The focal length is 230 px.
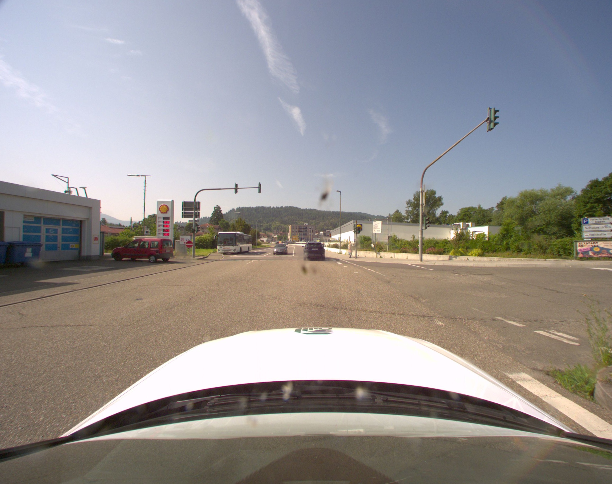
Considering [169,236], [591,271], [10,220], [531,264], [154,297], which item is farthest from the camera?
[169,236]

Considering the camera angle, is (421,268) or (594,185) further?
(594,185)

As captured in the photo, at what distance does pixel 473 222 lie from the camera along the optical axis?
223 ft

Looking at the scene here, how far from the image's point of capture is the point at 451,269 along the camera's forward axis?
39.2 ft

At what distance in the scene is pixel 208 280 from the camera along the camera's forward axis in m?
9.46

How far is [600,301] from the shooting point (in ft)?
17.6

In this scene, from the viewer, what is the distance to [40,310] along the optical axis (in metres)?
5.33

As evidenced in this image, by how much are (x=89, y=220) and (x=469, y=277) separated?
23.6 metres

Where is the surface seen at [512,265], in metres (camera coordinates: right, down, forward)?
(10.51, 1.30, 11.89)

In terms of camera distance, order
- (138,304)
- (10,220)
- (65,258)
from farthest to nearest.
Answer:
(65,258), (10,220), (138,304)

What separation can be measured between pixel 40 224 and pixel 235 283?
14.9 m

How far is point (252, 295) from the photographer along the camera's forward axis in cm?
674

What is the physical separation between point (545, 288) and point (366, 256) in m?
16.1

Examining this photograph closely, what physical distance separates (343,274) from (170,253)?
1412 centimetres

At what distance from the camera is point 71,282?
8.93 metres

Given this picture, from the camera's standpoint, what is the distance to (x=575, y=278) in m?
8.05

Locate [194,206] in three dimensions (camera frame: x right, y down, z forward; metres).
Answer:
(-10.68, -3.07, 21.14)

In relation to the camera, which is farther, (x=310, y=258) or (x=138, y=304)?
(x=310, y=258)

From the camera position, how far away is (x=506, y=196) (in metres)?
69.5

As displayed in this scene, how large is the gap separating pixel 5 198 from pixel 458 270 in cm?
2352

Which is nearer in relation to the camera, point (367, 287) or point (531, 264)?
point (367, 287)

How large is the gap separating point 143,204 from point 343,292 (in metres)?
33.2

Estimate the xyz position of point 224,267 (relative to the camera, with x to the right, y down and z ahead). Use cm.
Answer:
(-555, 170, 1478)
